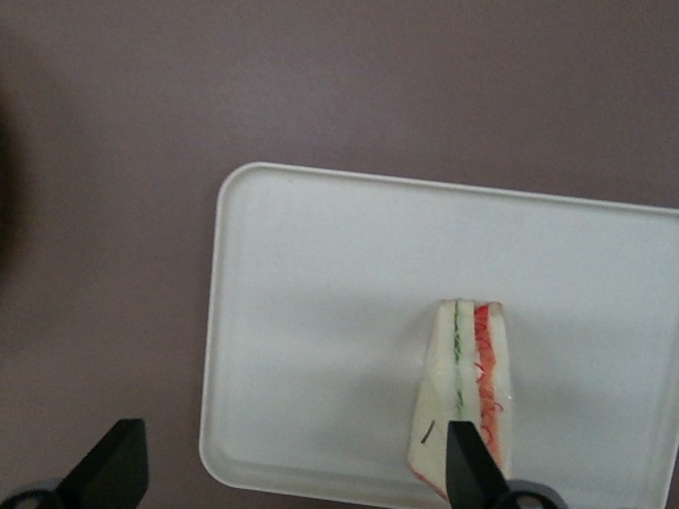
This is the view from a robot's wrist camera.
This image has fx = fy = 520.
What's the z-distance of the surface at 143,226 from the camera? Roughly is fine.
That's 407 millimeters.
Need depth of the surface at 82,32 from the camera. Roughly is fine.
Around 392 millimeters.
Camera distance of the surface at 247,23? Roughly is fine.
It's 386 millimeters away.
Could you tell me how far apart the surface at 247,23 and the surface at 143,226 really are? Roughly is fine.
Just about 175 millimeters.
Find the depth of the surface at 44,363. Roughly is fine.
About 425 millimeters.
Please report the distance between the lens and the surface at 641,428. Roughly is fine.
Roughly 405 millimeters.
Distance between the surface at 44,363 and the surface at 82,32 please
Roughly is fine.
The distance is about 267 millimeters.
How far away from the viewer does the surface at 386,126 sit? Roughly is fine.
Maybe 390 millimeters.
